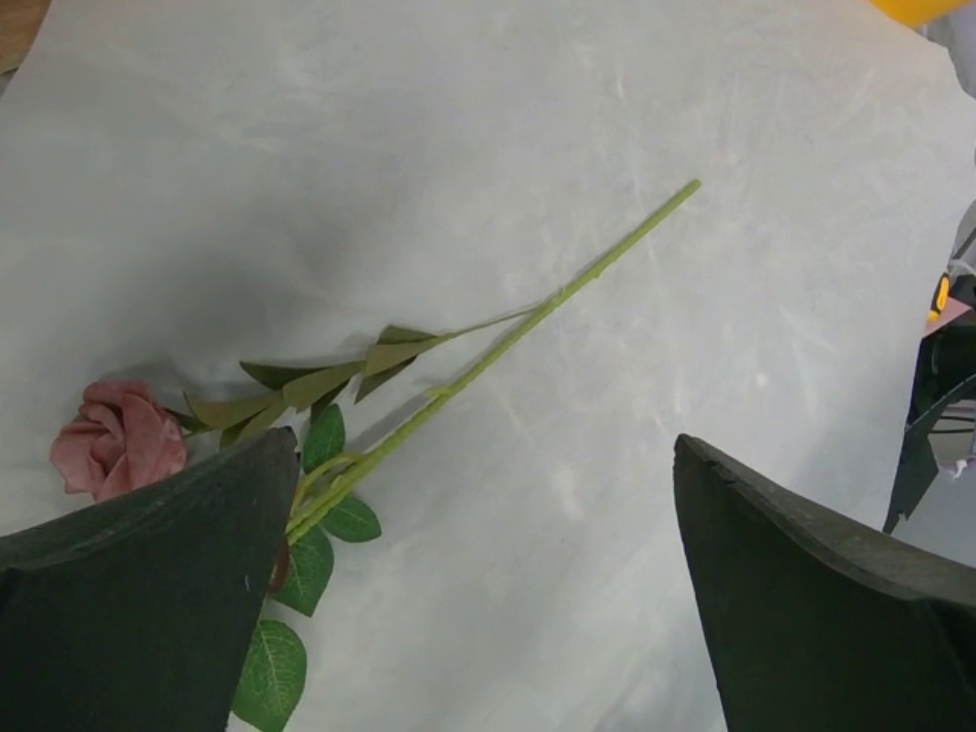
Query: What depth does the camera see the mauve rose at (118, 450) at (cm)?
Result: 21.9
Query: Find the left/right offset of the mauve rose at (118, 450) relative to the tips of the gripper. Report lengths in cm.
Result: left by 12.6
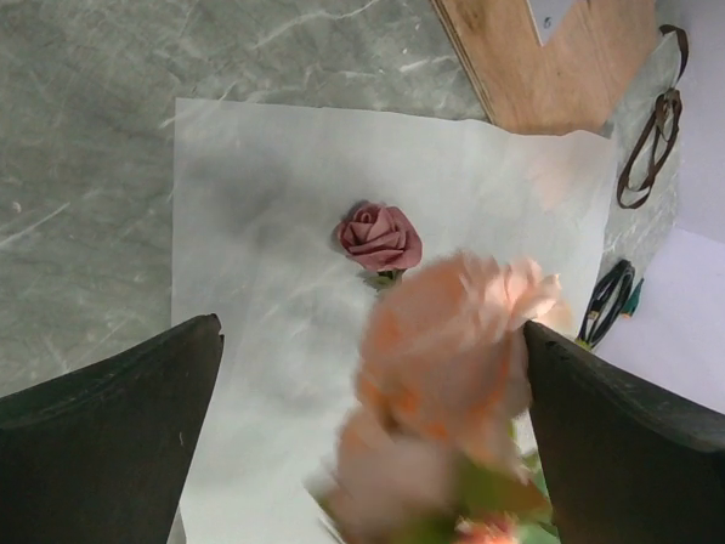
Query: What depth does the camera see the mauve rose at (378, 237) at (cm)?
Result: 31.9
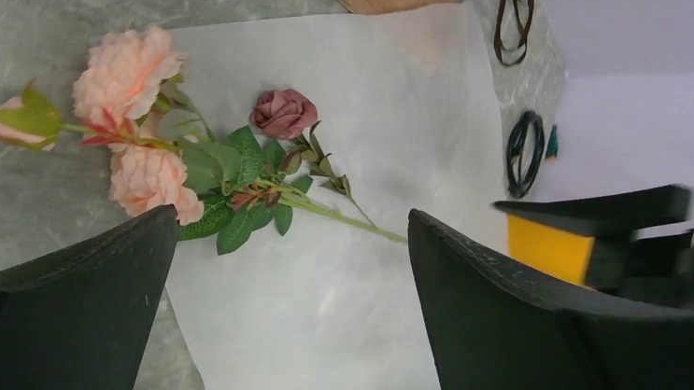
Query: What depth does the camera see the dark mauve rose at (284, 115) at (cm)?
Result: 31.9
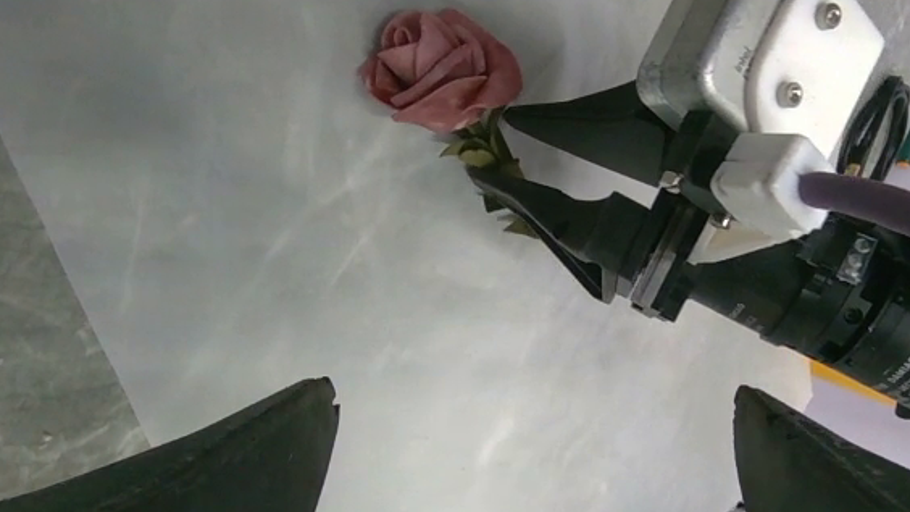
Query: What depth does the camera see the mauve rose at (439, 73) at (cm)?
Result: 23.3
